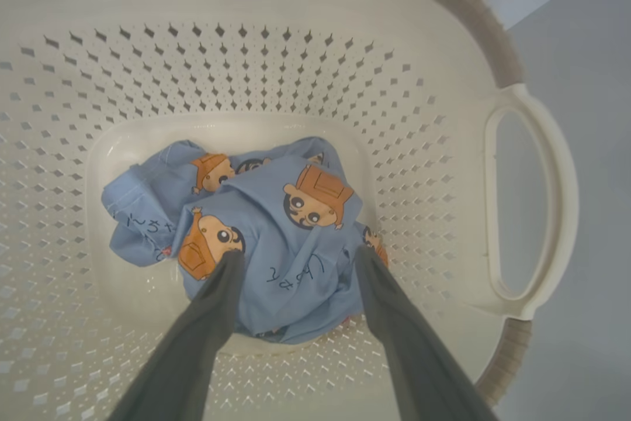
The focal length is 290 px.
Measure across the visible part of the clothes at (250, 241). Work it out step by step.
Physical size ≈ 19.2 cm
Endpoints: (111, 245), (379, 239)
Size in the image = √((379 − 111)² + (245 − 239)²) = 268 px
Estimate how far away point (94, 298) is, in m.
0.197
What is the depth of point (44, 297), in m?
0.169
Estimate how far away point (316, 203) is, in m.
0.188
